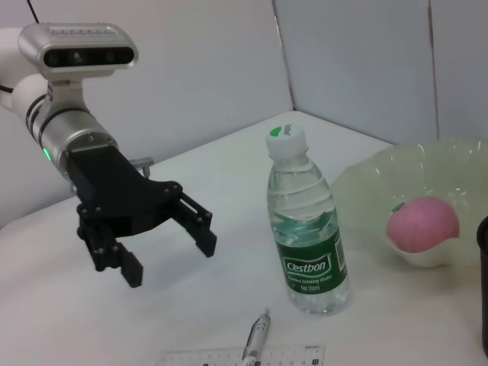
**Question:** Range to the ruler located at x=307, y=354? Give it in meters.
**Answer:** 0.397 m

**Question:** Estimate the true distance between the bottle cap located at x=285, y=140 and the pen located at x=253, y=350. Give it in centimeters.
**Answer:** 18.6 cm

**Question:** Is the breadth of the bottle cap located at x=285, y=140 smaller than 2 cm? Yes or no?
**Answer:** no

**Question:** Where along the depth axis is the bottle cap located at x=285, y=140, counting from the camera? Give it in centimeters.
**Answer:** 36.4 cm

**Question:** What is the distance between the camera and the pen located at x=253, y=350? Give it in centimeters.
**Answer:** 40.5 cm

